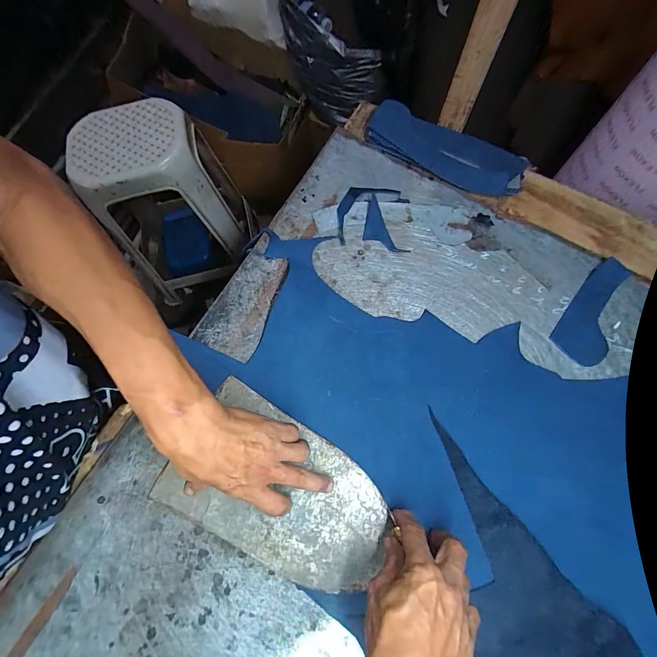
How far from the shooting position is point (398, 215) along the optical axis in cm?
48.1

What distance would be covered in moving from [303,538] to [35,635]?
10.48 inches

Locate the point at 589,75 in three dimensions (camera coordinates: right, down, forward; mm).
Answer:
(704, -683, 946)

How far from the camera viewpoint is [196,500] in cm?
37.7

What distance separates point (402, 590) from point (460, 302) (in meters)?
0.317

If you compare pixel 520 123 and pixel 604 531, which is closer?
pixel 604 531

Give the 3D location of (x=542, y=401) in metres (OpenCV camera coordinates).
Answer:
(0.254, 0.086, 0.415)

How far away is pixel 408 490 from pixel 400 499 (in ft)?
0.044

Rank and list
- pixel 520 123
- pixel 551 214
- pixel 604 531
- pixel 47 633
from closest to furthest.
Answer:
pixel 47 633
pixel 604 531
pixel 551 214
pixel 520 123

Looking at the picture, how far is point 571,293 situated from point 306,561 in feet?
1.473

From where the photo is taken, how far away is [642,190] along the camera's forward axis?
653 mm

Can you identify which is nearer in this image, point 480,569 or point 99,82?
point 480,569

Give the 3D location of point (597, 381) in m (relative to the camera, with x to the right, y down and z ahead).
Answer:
(0.322, 0.063, 0.419)

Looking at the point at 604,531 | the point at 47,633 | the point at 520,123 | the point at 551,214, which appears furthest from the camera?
the point at 520,123

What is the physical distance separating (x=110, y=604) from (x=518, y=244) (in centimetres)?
62.0

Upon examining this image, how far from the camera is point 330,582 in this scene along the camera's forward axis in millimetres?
357

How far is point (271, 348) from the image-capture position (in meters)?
0.430

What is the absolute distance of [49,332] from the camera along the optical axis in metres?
0.305

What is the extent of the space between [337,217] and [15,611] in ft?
1.802

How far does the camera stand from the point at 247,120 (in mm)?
1423

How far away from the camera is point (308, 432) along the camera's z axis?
40.0cm

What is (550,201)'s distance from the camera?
486mm

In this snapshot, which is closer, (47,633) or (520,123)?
(47,633)
